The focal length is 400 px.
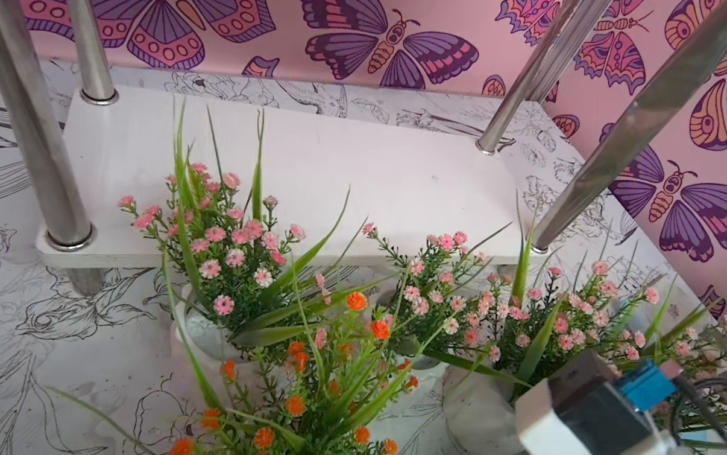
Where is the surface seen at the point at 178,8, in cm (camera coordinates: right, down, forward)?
(-23.4, -26.0, 55.7)

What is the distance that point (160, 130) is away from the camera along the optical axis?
40.6 cm

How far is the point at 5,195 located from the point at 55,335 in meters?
0.15

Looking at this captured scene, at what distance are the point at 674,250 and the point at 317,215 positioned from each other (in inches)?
25.71

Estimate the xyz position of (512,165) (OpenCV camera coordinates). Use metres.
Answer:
(0.259, -0.098, 0.697)

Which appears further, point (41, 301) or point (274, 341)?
point (41, 301)

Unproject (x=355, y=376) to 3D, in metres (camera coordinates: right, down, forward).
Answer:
(-0.004, 0.069, 0.196)

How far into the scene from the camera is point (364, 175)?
0.46 meters

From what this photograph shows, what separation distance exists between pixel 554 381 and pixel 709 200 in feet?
2.18

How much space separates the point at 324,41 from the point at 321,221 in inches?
14.40

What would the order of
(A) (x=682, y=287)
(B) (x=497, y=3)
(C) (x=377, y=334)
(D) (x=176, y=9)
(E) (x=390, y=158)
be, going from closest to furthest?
(C) (x=377, y=334) → (E) (x=390, y=158) → (D) (x=176, y=9) → (A) (x=682, y=287) → (B) (x=497, y=3)

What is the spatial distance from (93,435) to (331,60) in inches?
22.22

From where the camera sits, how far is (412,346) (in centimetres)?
25.9

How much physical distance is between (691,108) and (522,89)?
37.4 cm

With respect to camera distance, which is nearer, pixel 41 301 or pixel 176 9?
pixel 41 301

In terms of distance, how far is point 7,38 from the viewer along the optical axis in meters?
0.21

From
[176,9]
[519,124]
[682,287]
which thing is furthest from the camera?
[519,124]

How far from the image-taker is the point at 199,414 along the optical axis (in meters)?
0.32

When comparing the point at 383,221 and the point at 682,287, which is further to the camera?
the point at 682,287

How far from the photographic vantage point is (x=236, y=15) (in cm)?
58.6

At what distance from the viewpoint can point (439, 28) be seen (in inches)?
27.85

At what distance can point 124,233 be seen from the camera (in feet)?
1.07

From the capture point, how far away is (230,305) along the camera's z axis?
22.4 cm
